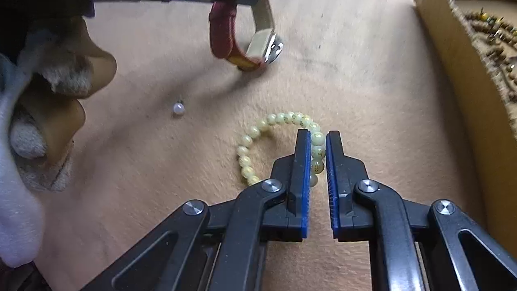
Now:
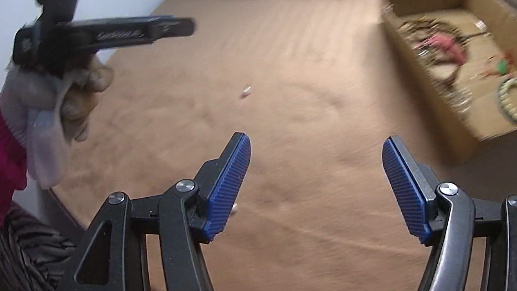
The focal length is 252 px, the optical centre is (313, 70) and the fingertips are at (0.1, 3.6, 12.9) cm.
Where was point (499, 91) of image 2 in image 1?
out of view
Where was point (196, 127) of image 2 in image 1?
[101, 162]
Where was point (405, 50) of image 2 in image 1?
[470, 66]
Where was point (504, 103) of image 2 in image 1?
out of view
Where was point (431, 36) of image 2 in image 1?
[497, 45]
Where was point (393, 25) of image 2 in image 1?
[456, 17]
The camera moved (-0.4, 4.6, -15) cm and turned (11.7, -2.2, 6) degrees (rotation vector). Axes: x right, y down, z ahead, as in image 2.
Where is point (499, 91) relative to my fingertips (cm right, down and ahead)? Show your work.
Match in image 1: out of view, so can't triangulate
Depth ≈ 24.4 cm
Right of the camera ≈ 22.6 cm
Down from the camera ≈ 2.5 cm
From the fingertips = (right, down, depth) − fingertips = (22.6, 2.5, 24.4) − (0.1, 3.6, 12.9) = (22.5, -1.1, 11.5) cm
Would closing now pinch that exact spot? no
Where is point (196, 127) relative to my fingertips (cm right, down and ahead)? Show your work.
Match in image 1: (101, 162)
Lens distortion: too large to triangulate
Depth ≈ 29.0 cm
Right of the camera ≈ -14.9 cm
Down from the camera ≈ 7.2 cm
From the fingertips = (right, down, depth) − fingertips = (-14.9, 7.2, 29.0) − (0.1, 3.6, 12.9) = (-15.0, 3.6, 16.1) cm
Would closing now pinch that exact spot? no
